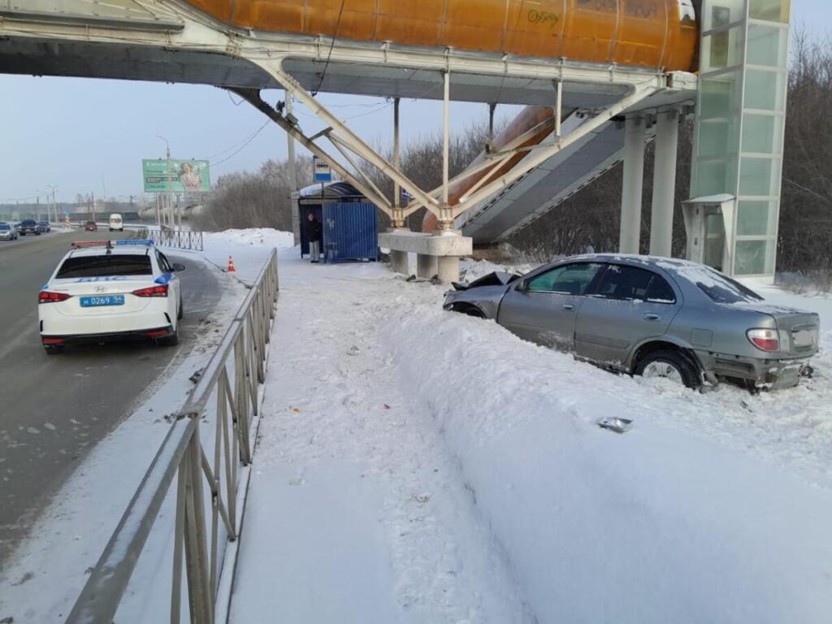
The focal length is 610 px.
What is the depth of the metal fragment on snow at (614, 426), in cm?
405.9
